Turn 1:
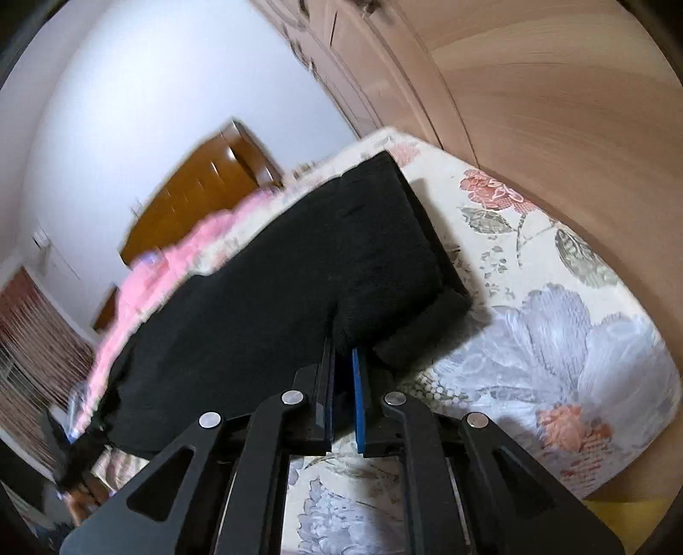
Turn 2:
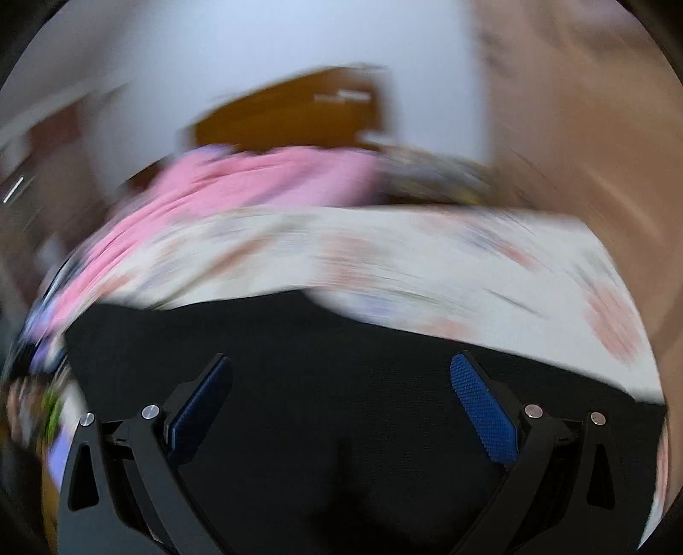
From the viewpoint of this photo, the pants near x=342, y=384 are 8.0 inches away.
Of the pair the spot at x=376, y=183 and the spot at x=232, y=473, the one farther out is the spot at x=376, y=183.
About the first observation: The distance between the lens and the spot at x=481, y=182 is 6.7 inches.
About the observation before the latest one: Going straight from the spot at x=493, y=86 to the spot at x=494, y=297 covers 5.0 inches.
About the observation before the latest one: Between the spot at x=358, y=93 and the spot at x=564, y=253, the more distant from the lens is the spot at x=358, y=93.
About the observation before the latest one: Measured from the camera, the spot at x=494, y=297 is 4.0 inches away.
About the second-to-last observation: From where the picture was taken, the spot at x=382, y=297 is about 4.1 inches away.
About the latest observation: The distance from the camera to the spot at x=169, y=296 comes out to 15.1 inches.
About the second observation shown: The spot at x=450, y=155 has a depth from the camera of 56.2 inches.
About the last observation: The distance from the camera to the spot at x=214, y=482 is 5.9 inches.
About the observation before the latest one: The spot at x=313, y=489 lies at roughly 3.4 inches from the camera.
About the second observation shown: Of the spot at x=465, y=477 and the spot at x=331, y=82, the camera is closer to the spot at x=465, y=477.
